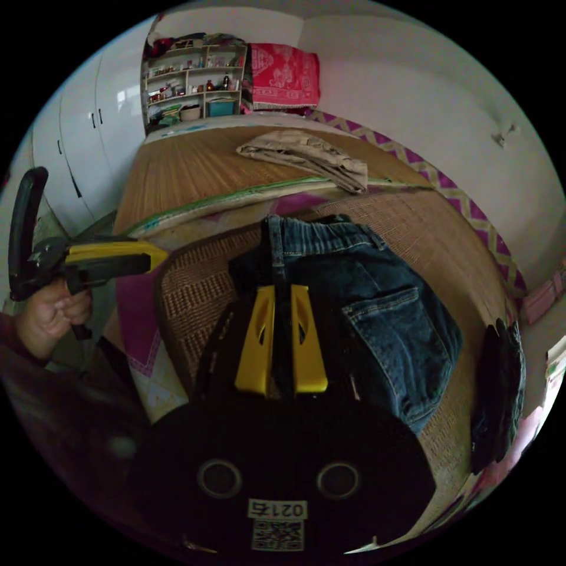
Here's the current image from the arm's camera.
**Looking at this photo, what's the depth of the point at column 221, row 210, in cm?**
32.4

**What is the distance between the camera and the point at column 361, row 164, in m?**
0.449

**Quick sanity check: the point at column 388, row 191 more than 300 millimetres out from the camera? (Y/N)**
Y

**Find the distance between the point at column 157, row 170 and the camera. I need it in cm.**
37.6

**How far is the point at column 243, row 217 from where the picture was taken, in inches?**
12.6

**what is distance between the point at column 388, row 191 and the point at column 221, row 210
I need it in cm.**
62.7

